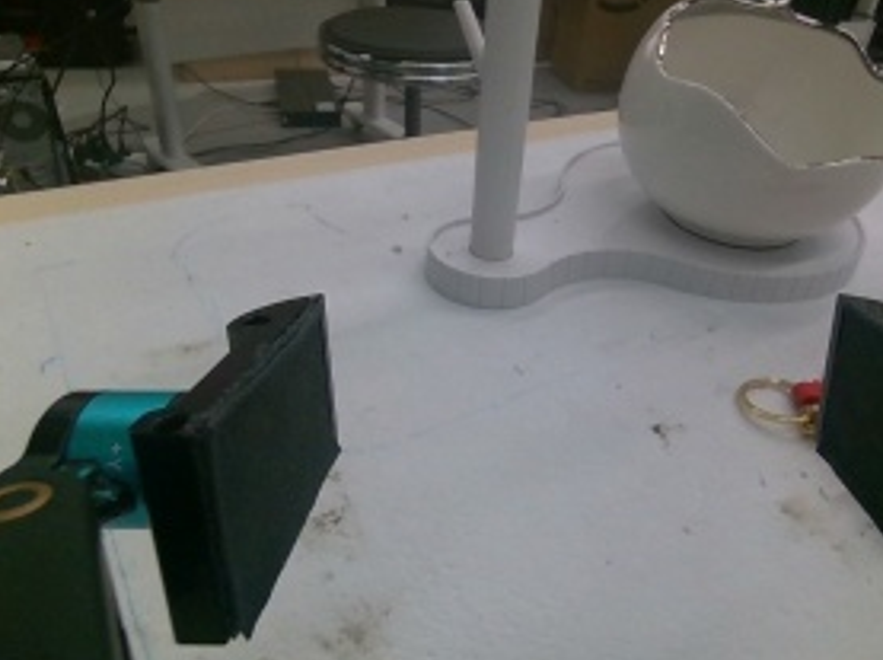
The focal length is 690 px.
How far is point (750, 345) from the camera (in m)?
0.30
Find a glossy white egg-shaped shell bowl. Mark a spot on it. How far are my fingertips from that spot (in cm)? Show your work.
Where the fingertips would meet: pixel (576, 377), depth ≈ 11.4 cm
Glossy white egg-shaped shell bowl: pixel (785, 164), depth ≈ 28.6 cm
Ahead = object depth − fingertip depth = 28.6 − 11.4 = 17.2 cm
Right of the fingertips ≈ 10.2 cm
Down from the fingertips ≈ -7.7 cm
Straight-line distance = √(ahead² + right² + down²) = √(17.2² + 10.2² + (-7.7)²) = 21.4 cm
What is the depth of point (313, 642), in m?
0.17
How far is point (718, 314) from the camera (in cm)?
31.7
